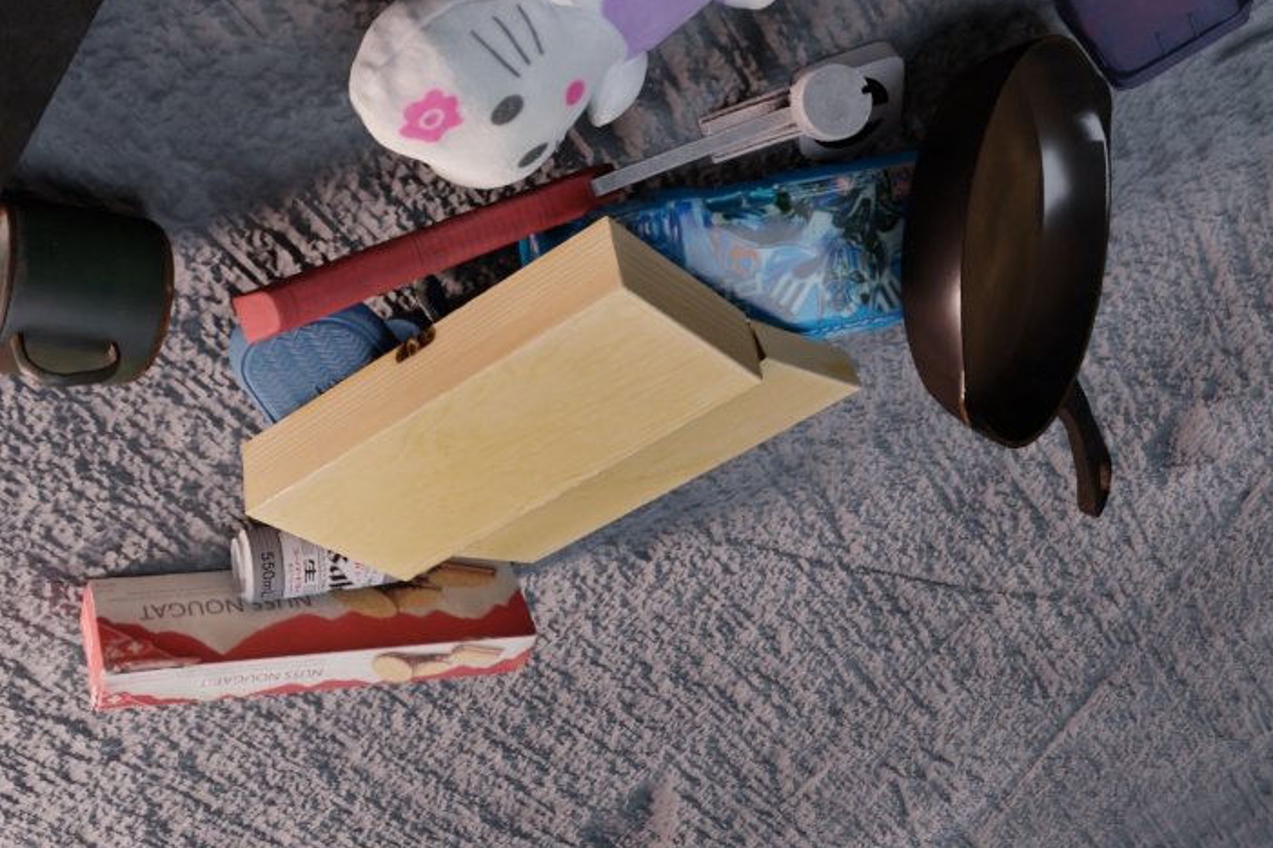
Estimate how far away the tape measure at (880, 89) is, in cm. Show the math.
Endpoints: (856, 47), (855, 154)
True size ≈ 6.0 cm
Size in pixels = √((856 − 855)² + (154 − 47)²) = 107 px
Focal length ≈ 1670 px
Distance from the camera = focal length × true size ÷ size in pixels = 1670 × 6.0 ÷ 107 = 93.6 cm
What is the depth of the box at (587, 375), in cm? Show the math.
Endpoints: (246, 511), (858, 387)
True size ≈ 33.8 cm
Size in pixels = √((858 − 246)² + (511 − 387)²) = 624 px
Distance from the camera = focal length × true size ÷ size in pixels = 1670 × 33.8 ÷ 624 = 90.5 cm
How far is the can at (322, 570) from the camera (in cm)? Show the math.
Endpoints: (240, 600), (392, 576)
True size ≈ 9.3 cm
Size in pixels = √((392 − 240)² + (600 − 576)²) = 154 px
Distance from the camera = focal length × true size ÷ size in pixels = 1670 × 9.3 ÷ 154 = 100.9 cm
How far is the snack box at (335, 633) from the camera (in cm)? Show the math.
Endpoints: (84, 645), (531, 613)
True size ≈ 27.5 cm
Size in pixels = √((531 − 84)² + (645 − 613)²) = 448 px
Distance from the camera = focal length × true size ÷ size in pixels = 1670 × 27.5 ÷ 448 = 102.5 cm
